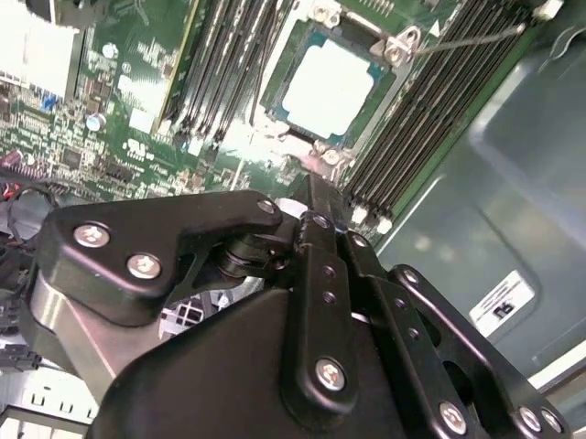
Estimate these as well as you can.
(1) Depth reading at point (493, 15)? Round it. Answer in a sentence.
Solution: Its depth is about 0.20m.
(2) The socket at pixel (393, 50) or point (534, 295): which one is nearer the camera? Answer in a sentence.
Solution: The nearer one is point (534, 295).
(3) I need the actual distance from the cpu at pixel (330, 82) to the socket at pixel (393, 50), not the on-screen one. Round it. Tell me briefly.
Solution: Approximately 0.04m.
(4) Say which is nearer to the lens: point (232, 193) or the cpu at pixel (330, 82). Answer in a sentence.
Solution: Point (232, 193) sits closer.
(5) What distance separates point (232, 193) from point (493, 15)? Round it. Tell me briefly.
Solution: About 0.18m, straight-line.
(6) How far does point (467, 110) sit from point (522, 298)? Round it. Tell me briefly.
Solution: ~0.12m
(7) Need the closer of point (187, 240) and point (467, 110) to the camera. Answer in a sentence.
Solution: It's point (187, 240).
